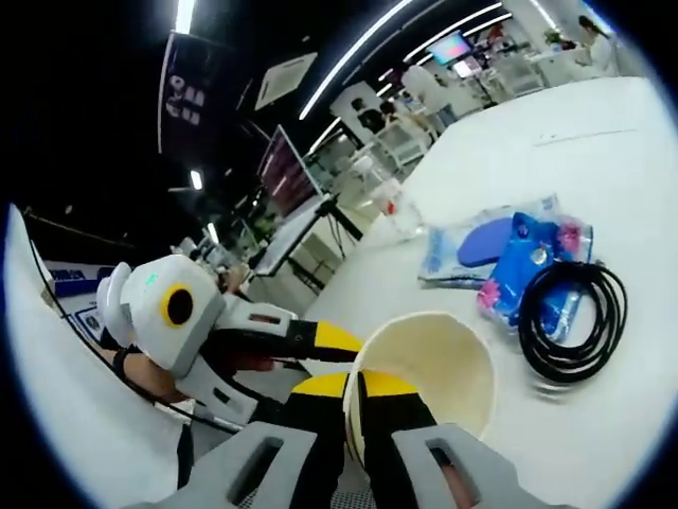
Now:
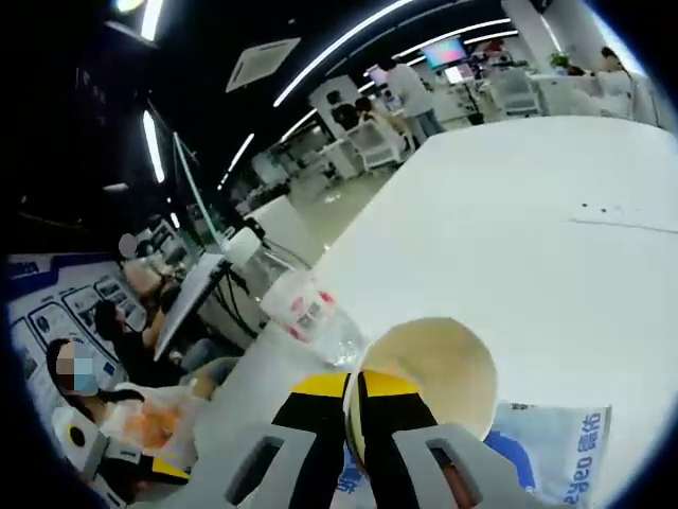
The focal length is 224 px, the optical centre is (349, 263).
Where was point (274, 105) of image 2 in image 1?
[300, 118]
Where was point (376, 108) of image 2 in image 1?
[399, 110]
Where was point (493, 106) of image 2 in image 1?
[503, 93]
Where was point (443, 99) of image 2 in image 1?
[457, 92]
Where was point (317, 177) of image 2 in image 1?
[351, 183]
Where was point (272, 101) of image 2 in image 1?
[298, 115]
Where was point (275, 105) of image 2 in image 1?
[301, 118]
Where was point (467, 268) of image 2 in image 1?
[477, 179]
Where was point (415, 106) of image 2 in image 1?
[434, 103]
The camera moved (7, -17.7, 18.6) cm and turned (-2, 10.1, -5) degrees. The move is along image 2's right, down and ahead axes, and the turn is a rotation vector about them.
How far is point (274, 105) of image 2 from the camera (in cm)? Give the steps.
Match in image 1: (300, 118)
Lens distortion: too large to triangulate
Depth ≈ 370.0 cm
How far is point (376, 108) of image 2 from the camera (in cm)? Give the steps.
Match in image 1: (399, 110)
Lens distortion: too large to triangulate
Depth ≈ 200.1 cm
